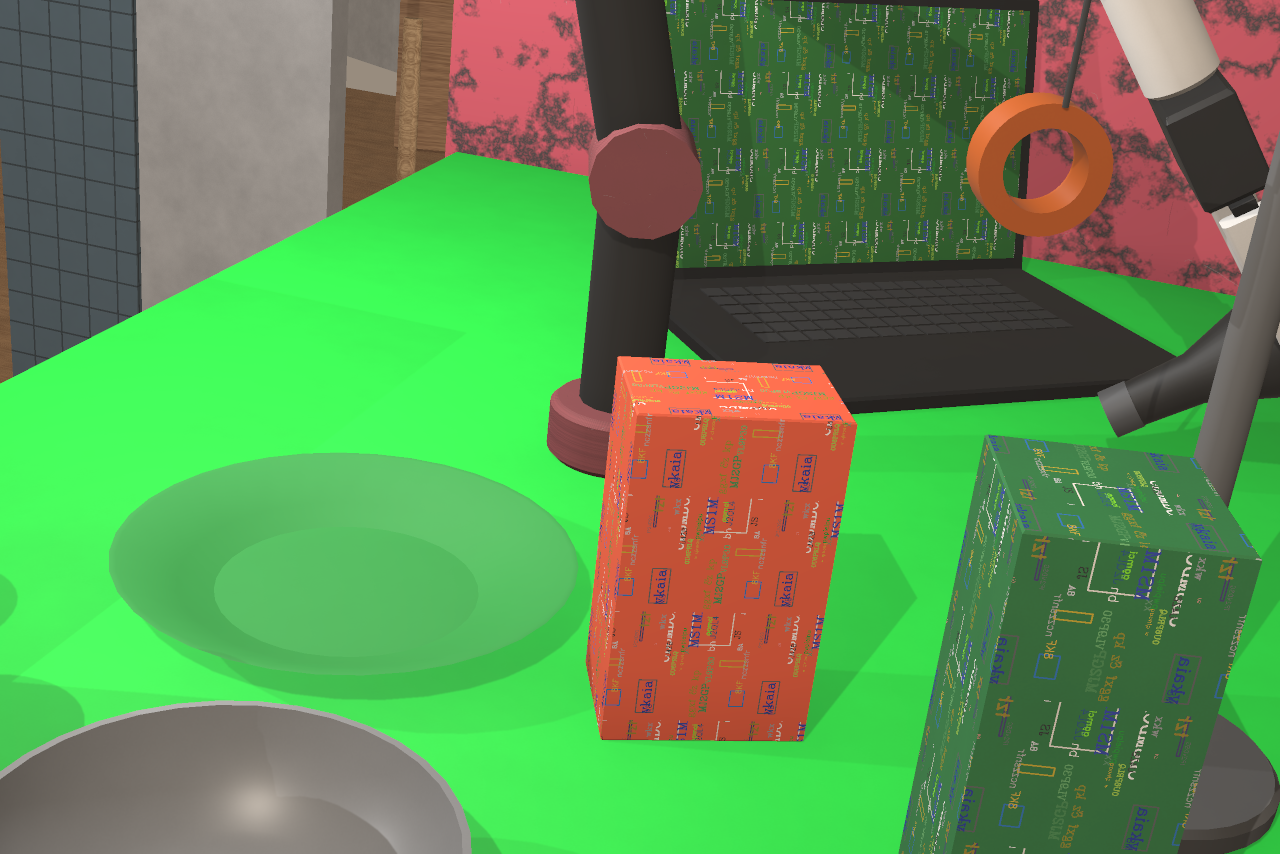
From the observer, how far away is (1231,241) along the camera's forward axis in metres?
0.870

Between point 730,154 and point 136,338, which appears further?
point 730,154

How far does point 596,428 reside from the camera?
36.08 inches

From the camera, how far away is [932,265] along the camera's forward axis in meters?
1.327

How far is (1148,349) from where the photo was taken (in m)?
1.204

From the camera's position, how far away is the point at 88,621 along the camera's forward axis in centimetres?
73.6

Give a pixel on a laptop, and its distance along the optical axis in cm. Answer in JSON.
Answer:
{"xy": [871, 206], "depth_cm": 129.3}

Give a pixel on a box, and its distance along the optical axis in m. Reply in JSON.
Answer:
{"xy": [715, 548], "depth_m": 0.661}

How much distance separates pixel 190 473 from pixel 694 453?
35.8 centimetres

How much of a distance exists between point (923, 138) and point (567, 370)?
40.3 centimetres

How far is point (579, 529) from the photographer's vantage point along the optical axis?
870 mm

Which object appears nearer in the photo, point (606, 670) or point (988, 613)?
point (988, 613)

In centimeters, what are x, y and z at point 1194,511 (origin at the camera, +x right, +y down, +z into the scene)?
(17.7, 2.7, 51.9)

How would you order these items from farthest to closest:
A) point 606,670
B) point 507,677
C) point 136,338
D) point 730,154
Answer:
point 730,154 → point 136,338 → point 507,677 → point 606,670

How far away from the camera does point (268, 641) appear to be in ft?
2.392

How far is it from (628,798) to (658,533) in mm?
108

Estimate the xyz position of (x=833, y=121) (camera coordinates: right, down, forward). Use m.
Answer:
(0.151, -0.238, 1.265)

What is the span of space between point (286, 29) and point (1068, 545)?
1.516 meters

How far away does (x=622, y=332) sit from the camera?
0.909 m
